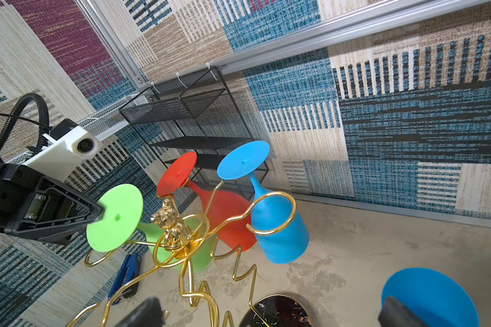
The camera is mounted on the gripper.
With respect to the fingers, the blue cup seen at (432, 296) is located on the right.
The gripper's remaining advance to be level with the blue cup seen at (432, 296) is 11.7 centimeters.
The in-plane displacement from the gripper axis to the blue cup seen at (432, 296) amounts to 19.1 centimeters to the right and 14.1 centimeters down.
